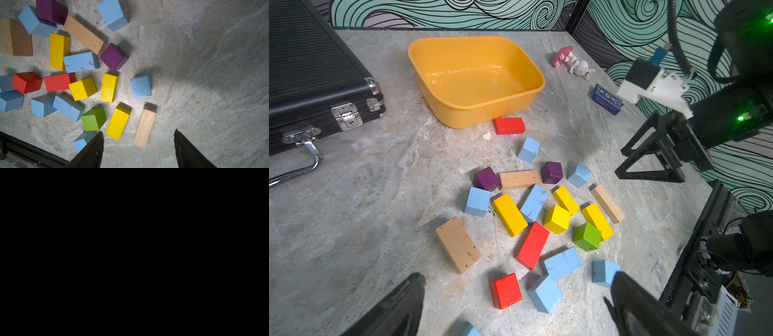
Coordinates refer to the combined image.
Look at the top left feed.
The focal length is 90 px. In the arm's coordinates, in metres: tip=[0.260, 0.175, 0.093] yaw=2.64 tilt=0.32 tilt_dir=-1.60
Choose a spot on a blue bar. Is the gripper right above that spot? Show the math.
Blue bar: at (80, 62)
Going straight down, the gripper lands at: (144, 102)
Gap right in the picture ≈ -0.115 m
Gap up in the picture ≈ 0.070 m
Picture right, in the arm's axes = (cos(yaw), sin(yaw)) = (cos(2.64), sin(2.64)) = (-0.877, 0.481)
Picture up, in the arm's axes = (-sin(yaw), cos(yaw)) = (-0.481, -0.877)
Move = gap right × picture right + gap up × picture up = -0.115 × (-0.877, 0.481) + 0.070 × (-0.481, -0.877) = (0.067, -0.117) m
New position = tip + move = (0.260, 0.175) + (0.067, -0.117) = (0.327, 0.058) m
Distance to move = √(0.067² + (-0.117)²) = 0.135 m
Lined up (within 0.02 m)? 0.135 ≥ 0.02, so no
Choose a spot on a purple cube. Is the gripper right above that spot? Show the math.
Purple cube: at (114, 56)
Going straight down, the gripper lands at: (144, 102)
Gap right in the picture ≈ -0.045 m
Gap up in the picture ≈ 0.078 m
Picture right, in the arm's axes = (cos(yaw), sin(yaw)) = (cos(2.64), sin(2.64)) = (-0.877, 0.481)
Picture up, in the arm's axes = (-sin(yaw), cos(yaw)) = (-0.481, -0.877)
Move = gap right × picture right + gap up × picture up = -0.045 × (-0.877, 0.481) + 0.078 × (-0.481, -0.877) = (0.002, -0.090) m
New position = tip + move = (0.260, 0.175) + (0.002, -0.090) = (0.262, 0.085) m
Distance to move = √(0.002² + (-0.090)²) = 0.090 m
Lined up (within 0.02 m)? 0.090 ≥ 0.02, so no
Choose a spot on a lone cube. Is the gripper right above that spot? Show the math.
Lone cube: at (140, 86)
Going straight down, the gripper lands at: (144, 102)
Gap right in the picture ≈ -0.004 m
Gap up in the picture ≈ 0.036 m
Picture right, in the arm's axes = (cos(yaw), sin(yaw)) = (cos(2.64), sin(2.64)) = (-0.877, 0.481)
Picture up, in the arm's axes = (-sin(yaw), cos(yaw)) = (-0.481, -0.877)
Move = gap right × picture right + gap up × picture up = -0.004 × (-0.877, 0.481) + 0.036 × (-0.481, -0.877) = (-0.014, -0.033) m
New position = tip + move = (0.260, 0.175) + (-0.014, -0.033) = (0.246, 0.142) m
Distance to move = √((-0.014)² + (-0.033)²) = 0.036 m
Lined up (within 0.02 m)? 0.036 ≥ 0.02, so no
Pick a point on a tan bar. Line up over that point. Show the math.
Tan bar: at (145, 125)
Going straight down, the gripper lands at: (144, 102)
Gap right in the picture ≈ 0.004 m
Gap up in the picture ≈ -0.037 m
Picture right, in the arm's axes = (cos(yaw), sin(yaw)) = (cos(2.64), sin(2.64)) = (-0.877, 0.481)
Picture up, in the arm's axes = (-sin(yaw), cos(yaw)) = (-0.481, -0.877)
Move = gap right × picture right + gap up × picture up = 0.004 × (-0.877, 0.481) + (-0.037) × (-0.481, -0.877) = (0.014, 0.034) m
New position = tip + move = (0.260, 0.175) + (0.014, 0.034) = (0.274, 0.209) m
Distance to move = √(0.014² + 0.034²) = 0.037 m
Lined up before the move (within 0.02 m)? 0.037 ≥ 0.02, so no
